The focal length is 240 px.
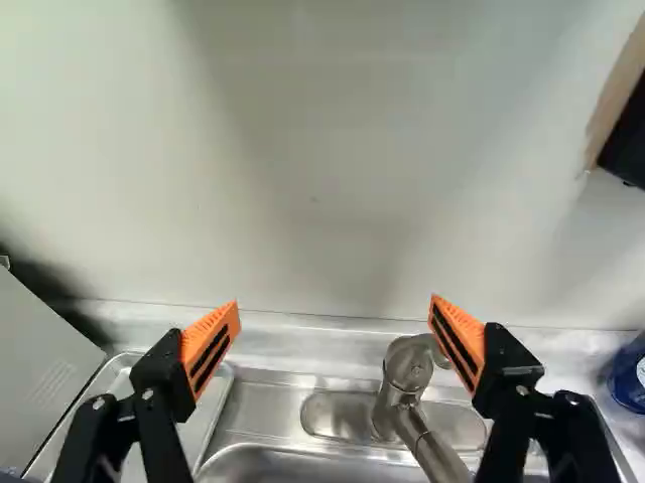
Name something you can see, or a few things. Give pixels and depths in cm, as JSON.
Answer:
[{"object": "faucet", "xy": [408, 377], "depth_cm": 23.4}]

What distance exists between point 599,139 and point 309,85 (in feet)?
0.785

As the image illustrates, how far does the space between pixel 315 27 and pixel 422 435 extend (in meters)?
0.337

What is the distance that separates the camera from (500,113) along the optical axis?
18.7 cm

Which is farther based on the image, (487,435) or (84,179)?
(487,435)

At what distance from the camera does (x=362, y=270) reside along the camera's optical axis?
313 millimetres

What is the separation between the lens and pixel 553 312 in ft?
1.084

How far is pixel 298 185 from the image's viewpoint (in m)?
0.245

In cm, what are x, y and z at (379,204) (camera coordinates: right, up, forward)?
(4.9, 4.9, 25.0)

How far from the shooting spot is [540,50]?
160 mm

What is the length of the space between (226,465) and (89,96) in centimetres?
46.3

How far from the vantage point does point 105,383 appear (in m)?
0.399

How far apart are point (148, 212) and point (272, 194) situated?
161mm

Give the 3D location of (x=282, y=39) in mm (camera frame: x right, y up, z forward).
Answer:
(-35, 153, 172)

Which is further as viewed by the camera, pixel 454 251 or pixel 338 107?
pixel 454 251

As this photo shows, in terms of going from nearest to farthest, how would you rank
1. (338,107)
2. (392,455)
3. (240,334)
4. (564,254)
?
(338,107), (564,254), (392,455), (240,334)

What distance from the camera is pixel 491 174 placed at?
0.219 metres

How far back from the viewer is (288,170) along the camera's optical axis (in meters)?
0.236
